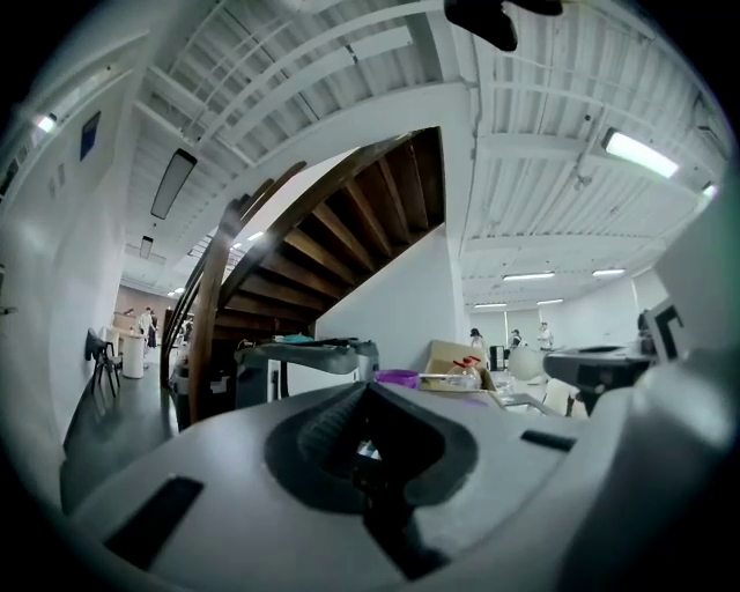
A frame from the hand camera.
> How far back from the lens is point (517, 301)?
396.2 cm.
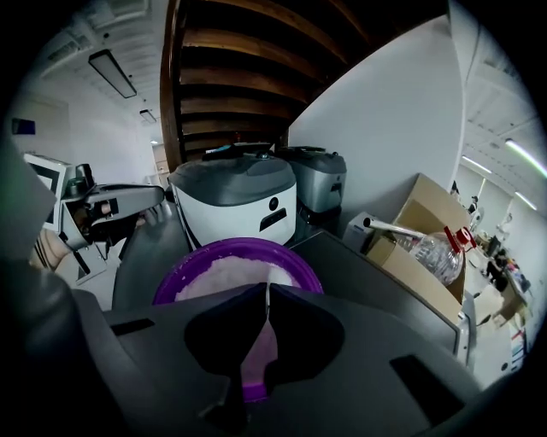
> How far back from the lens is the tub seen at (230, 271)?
15.4 cm.
